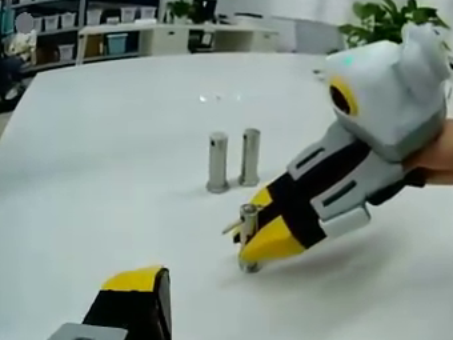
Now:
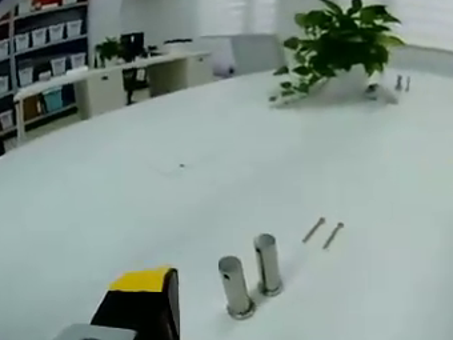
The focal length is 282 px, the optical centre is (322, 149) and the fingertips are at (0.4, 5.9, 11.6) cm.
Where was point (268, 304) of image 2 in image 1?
[240, 190]
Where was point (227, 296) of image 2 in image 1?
[209, 173]
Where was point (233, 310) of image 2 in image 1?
[211, 185]
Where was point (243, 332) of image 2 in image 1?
[213, 203]
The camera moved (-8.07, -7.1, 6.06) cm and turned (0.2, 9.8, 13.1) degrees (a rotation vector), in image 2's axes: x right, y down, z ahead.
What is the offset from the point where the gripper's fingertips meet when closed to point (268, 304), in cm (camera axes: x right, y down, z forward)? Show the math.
Match in image 1: (240, 190)
Lens distortion: too large to triangulate
Estimated depth ≈ 23.3 cm
Right of the camera ≈ -5.1 cm
Down from the camera ≈ 14.6 cm
Offset = (right, down, depth) - fingertips = (-5.1, 14.6, 23.3) - (0.4, 5.9, 11.6) = (-5.5, 8.7, 11.7) cm
Would closing now pinch that exact spot? no
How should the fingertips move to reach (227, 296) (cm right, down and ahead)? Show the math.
Match in image 1: (209, 173)
Lens distortion: too large to triangulate
Estimated depth ≈ 20.7 cm
Right of the camera ≈ -8.1 cm
Down from the camera ≈ 12.6 cm
Offset = (right, down, depth) - fingertips = (-8.1, 12.6, 20.7) - (0.4, 5.9, 11.6) = (-8.5, 6.7, 9.1) cm
Would closing now pinch that exact spot? no
